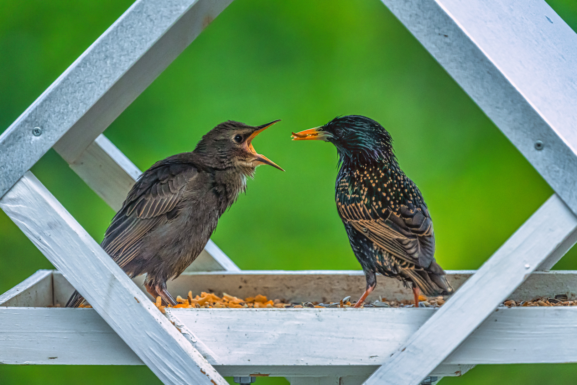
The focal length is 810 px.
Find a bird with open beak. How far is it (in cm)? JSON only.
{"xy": [180, 206], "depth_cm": 57.6}
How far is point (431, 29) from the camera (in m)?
0.45
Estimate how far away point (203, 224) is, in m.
0.58
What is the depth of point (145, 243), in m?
0.57
